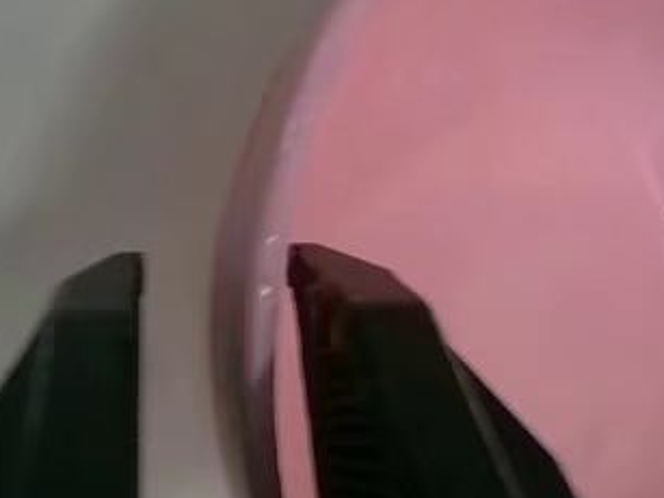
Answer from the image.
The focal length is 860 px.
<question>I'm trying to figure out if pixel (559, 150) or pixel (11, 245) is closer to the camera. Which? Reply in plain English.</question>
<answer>Of pixel (559, 150) and pixel (11, 245), the shallower in depth is pixel (11, 245).</answer>
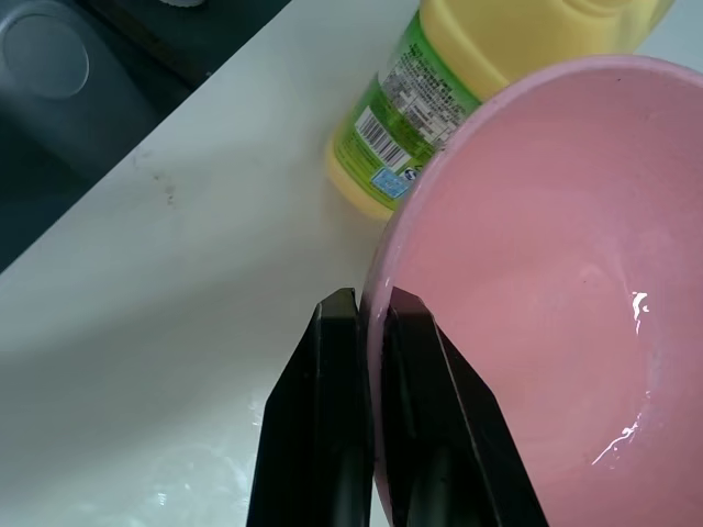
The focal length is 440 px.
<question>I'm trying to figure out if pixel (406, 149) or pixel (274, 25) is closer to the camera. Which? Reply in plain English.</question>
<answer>Of pixel (406, 149) and pixel (274, 25), the shallower in depth is pixel (406, 149).</answer>
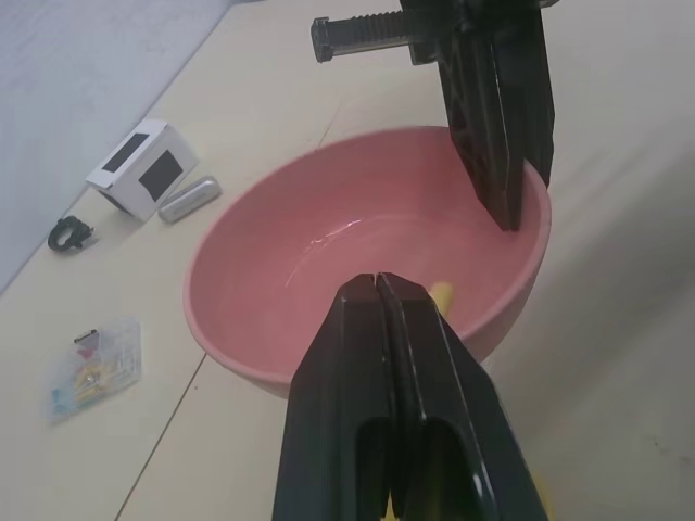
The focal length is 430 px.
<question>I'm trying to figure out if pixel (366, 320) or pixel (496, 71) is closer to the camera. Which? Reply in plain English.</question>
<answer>Of pixel (366, 320) and pixel (496, 71), the shallower in depth is pixel (366, 320).</answer>
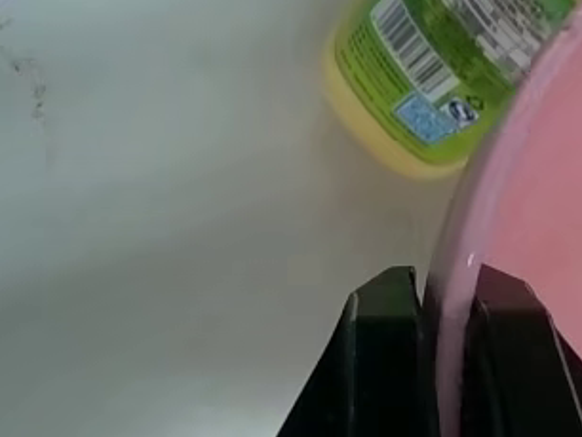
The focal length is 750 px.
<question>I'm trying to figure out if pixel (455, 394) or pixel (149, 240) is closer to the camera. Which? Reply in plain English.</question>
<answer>Of pixel (455, 394) and pixel (149, 240), the shallower in depth is pixel (455, 394).</answer>
